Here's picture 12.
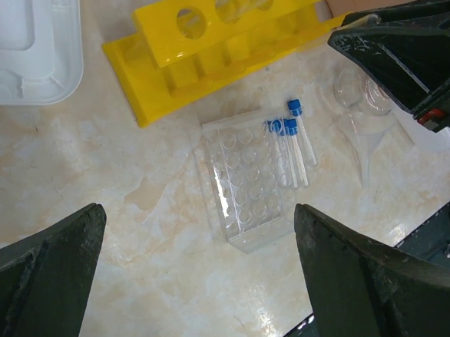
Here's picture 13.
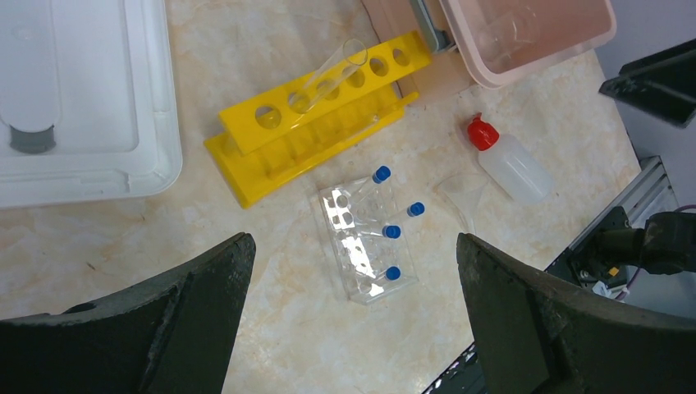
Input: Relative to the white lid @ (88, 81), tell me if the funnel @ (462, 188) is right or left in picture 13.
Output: right
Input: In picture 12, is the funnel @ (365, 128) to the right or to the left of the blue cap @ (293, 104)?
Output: right
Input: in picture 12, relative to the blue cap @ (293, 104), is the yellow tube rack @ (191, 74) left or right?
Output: left
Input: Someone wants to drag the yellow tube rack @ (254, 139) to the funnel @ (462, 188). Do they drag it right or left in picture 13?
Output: right
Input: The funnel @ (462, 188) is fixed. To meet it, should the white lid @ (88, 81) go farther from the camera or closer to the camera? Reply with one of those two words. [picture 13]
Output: farther
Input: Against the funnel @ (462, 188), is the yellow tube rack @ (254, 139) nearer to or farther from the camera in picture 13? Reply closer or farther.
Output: closer
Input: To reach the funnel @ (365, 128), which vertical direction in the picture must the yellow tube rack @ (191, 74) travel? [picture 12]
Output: down
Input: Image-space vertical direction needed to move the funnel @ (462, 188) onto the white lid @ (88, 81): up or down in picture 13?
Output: up
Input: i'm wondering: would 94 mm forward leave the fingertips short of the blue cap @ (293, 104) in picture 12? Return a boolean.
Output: true
